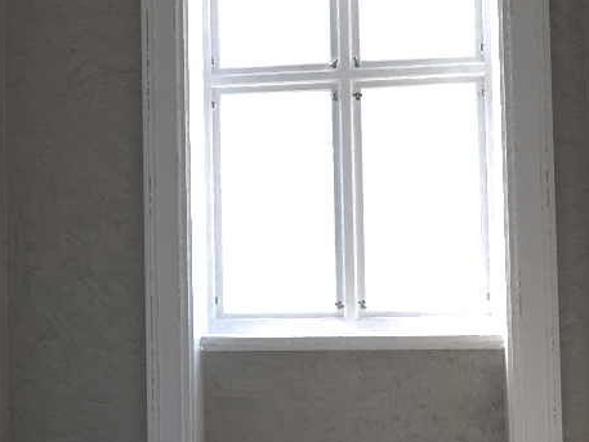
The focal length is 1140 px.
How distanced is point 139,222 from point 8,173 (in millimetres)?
658

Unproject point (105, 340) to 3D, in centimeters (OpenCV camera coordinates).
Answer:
(-85, 54, 506)

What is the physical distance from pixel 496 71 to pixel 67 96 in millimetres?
1913

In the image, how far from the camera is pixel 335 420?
5.16 meters

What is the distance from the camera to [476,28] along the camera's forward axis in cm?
538

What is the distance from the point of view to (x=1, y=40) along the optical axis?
16.9 feet

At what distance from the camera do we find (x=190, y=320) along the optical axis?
5.03m

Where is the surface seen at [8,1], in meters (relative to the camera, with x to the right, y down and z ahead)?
(-1.32, -1.01, 5.19)

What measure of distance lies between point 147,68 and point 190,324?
1.15 metres

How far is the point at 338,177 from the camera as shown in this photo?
540cm

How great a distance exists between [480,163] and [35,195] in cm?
205

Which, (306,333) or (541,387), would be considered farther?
(306,333)

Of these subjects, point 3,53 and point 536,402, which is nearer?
point 536,402

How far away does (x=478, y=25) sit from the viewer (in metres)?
5.37

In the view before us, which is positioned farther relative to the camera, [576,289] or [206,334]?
[206,334]

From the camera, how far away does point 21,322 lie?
201 inches

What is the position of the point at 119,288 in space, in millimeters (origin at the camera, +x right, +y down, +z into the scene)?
(-786, 300, 5068)

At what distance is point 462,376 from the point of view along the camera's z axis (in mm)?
5120

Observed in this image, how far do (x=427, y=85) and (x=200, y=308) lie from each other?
4.85ft

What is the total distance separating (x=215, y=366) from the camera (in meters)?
5.23

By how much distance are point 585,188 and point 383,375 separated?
119 centimetres
